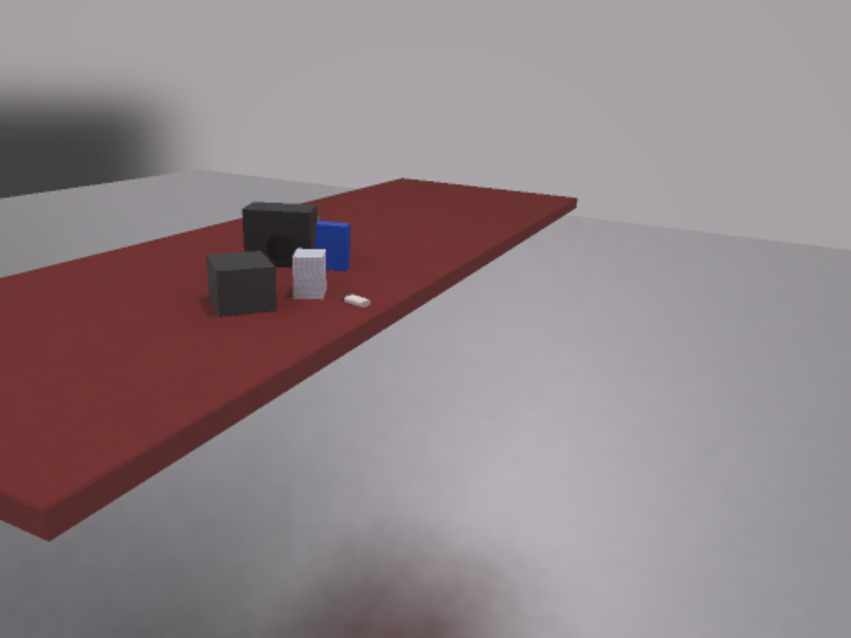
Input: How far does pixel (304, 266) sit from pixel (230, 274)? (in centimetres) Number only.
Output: 12
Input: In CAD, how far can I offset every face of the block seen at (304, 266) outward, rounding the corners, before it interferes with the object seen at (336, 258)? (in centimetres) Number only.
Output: 10
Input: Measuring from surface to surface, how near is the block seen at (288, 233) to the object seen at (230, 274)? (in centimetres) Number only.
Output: 14
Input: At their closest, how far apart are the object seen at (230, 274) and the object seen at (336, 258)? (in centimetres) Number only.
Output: 15
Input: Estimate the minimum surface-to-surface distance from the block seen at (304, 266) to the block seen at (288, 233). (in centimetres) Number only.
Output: 11
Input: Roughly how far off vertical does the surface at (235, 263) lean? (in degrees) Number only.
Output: 88
